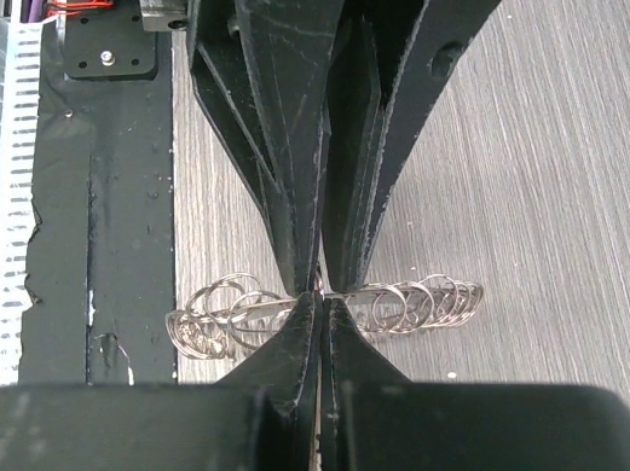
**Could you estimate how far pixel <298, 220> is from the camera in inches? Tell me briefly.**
Somewhere near 5.0 inches.

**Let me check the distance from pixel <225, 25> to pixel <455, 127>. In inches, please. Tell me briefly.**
My estimate is 11.4 inches.

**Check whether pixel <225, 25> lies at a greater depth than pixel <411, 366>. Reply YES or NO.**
NO

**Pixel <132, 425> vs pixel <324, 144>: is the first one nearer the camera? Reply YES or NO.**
YES

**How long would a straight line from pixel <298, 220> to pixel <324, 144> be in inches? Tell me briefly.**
~0.9 inches

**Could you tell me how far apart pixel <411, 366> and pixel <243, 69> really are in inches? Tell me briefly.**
10.0 inches or so.

